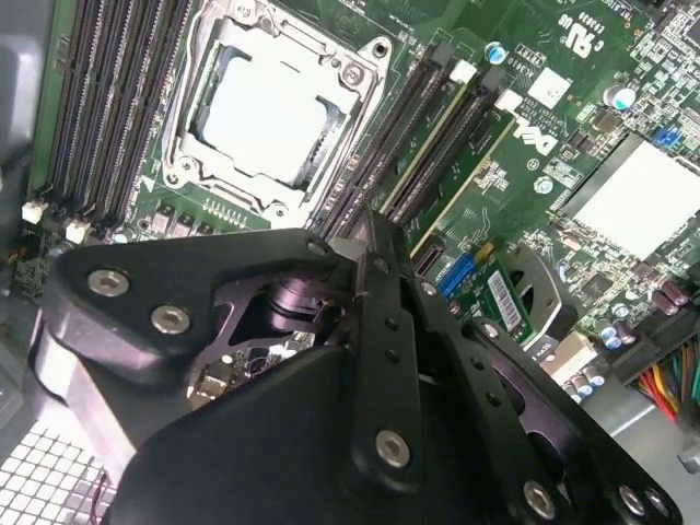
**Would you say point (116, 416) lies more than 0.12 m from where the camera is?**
nope

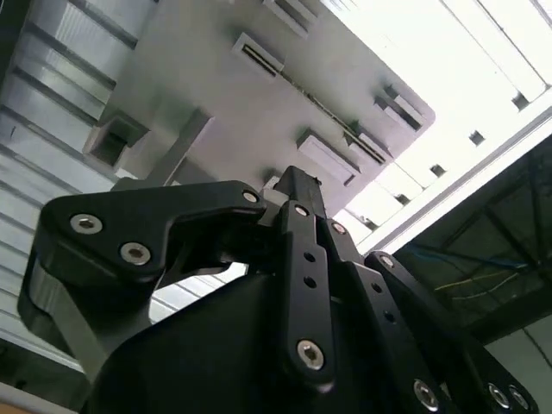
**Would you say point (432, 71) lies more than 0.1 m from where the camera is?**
yep

